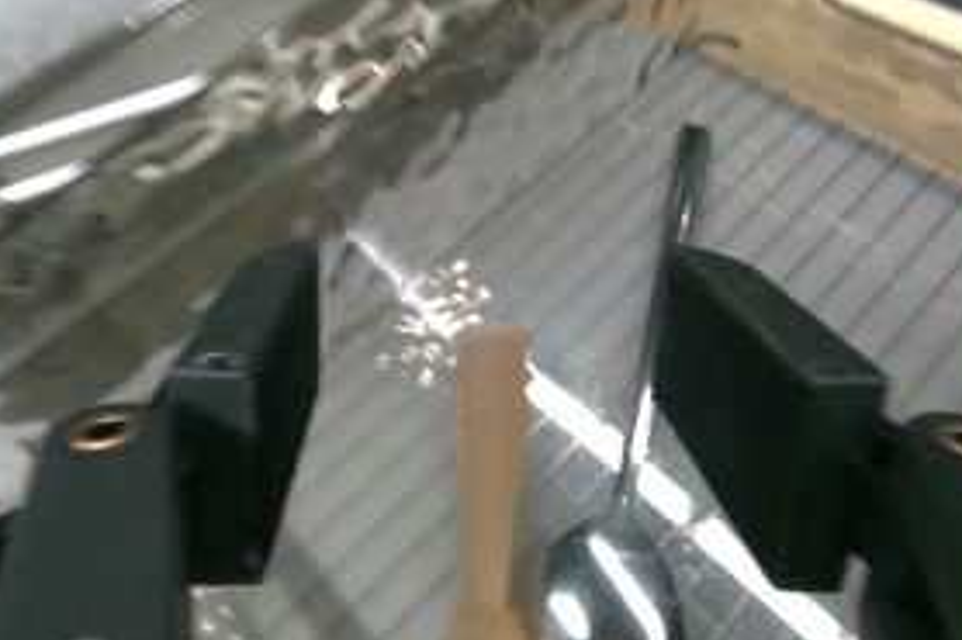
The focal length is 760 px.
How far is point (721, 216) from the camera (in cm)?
22.7
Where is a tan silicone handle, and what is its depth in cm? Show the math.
Location: (500, 399)
Opposite edges: (460, 490), (518, 491)
Span in pixels = √((518 - 460)² + (491 - 490)²) = 58 px
Physical span ≈ 1.5 cm
Distance = focal length × physical span / span in pixels = 760 × 1.5 / 58 = 19.7 cm
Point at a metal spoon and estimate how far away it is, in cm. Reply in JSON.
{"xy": [610, 603], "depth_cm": 16.7}
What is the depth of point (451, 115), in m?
0.20
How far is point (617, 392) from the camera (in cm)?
20.1
